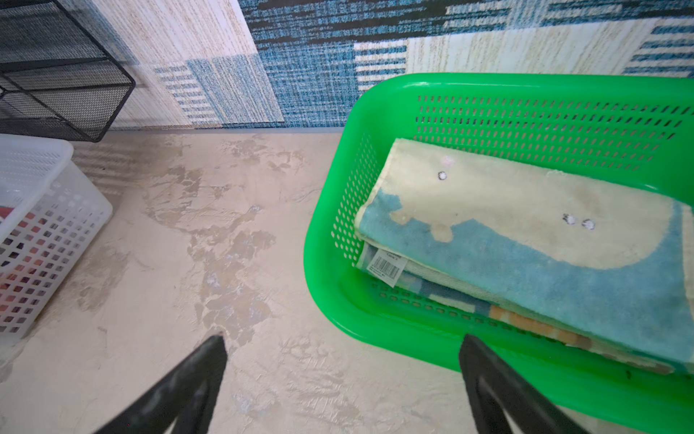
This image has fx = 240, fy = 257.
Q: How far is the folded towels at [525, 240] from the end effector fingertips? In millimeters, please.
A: 205 mm
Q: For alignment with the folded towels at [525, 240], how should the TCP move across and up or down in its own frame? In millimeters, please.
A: right 164 mm; down 29 mm
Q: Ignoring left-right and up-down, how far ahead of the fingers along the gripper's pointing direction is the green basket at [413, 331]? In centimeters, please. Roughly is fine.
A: 5 cm
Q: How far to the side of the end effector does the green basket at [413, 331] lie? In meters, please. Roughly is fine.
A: right 0.05 m
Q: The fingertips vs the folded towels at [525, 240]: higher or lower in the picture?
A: lower
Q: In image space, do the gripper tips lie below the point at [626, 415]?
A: no
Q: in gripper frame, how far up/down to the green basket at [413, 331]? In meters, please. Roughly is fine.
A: down 0.05 m
